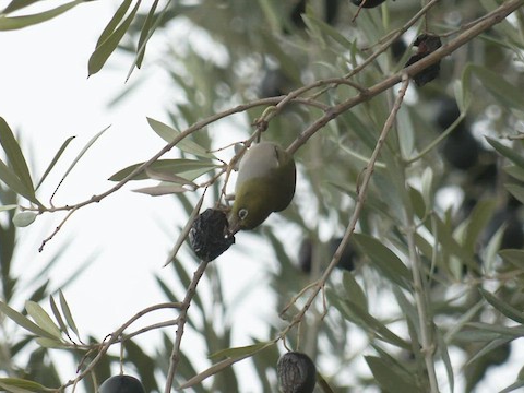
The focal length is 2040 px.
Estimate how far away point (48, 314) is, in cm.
100.5
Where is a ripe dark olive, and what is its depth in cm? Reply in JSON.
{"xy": [211, 235], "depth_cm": 96.0}
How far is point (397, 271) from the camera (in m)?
1.147
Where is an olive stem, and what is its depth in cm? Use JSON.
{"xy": [354, 214], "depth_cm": 93.2}
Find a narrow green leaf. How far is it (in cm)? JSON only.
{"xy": [168, 168], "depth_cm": 99.5}
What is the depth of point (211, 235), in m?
0.960
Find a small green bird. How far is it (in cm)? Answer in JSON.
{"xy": [262, 186], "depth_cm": 93.1}
